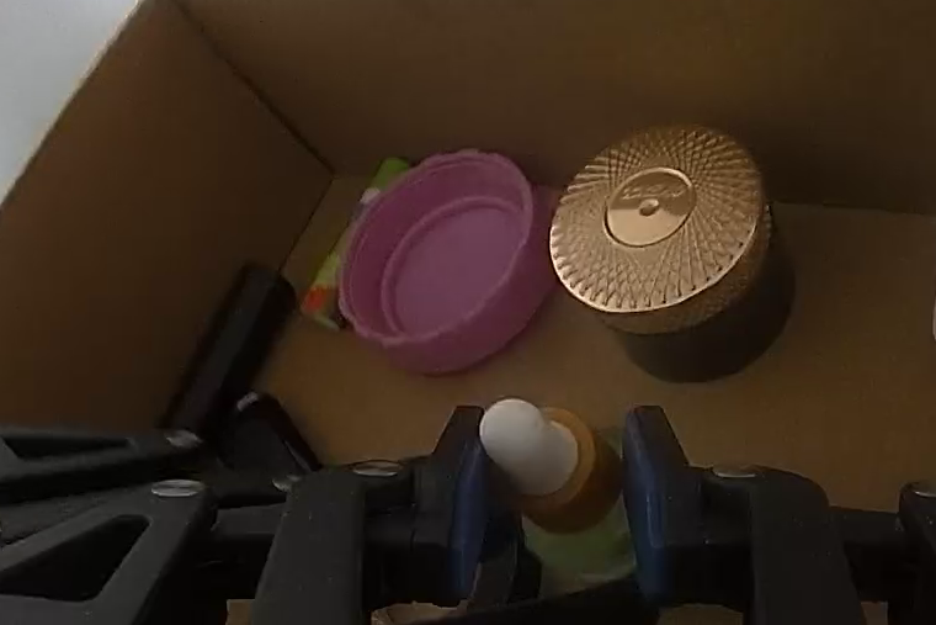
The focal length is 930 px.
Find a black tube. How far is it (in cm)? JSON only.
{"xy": [234, 343], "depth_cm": 31.7}
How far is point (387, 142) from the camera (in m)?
0.326
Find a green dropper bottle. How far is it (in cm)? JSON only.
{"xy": [567, 497], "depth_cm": 13.1}
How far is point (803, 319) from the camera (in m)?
0.242
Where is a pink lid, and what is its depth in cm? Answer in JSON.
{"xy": [443, 275], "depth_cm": 29.4}
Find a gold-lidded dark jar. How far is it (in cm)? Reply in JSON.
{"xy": [671, 250], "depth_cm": 22.1}
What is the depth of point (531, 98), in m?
0.268
